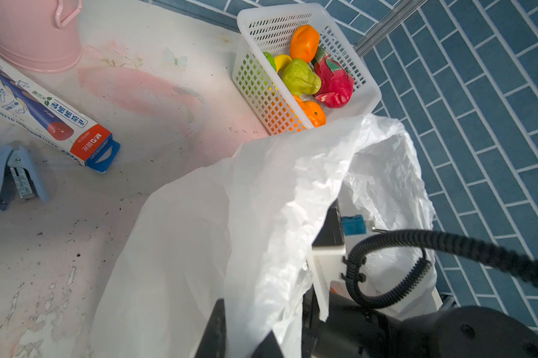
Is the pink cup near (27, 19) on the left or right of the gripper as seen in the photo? Left.
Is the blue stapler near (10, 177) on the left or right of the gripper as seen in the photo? Left.
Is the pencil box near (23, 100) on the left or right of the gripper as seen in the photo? Left.
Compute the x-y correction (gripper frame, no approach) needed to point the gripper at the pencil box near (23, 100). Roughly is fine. You'd move 9 in left and 2 in up.
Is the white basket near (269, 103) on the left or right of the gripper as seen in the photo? Right.
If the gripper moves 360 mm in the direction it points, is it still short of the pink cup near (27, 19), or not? No.
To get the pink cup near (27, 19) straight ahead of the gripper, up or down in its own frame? It's up.
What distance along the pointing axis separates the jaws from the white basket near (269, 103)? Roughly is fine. Around 13 in to go.
